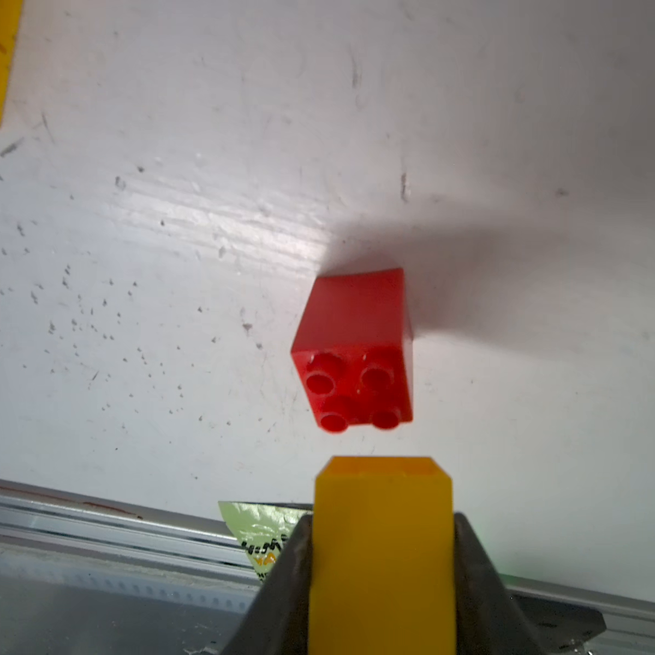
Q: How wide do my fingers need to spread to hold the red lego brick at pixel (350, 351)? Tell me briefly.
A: The red lego brick at pixel (350, 351): about 3.3 cm.
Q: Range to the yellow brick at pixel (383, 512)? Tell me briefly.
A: Around 8.1 cm.
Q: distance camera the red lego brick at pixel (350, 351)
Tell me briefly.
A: 10.2 cm.
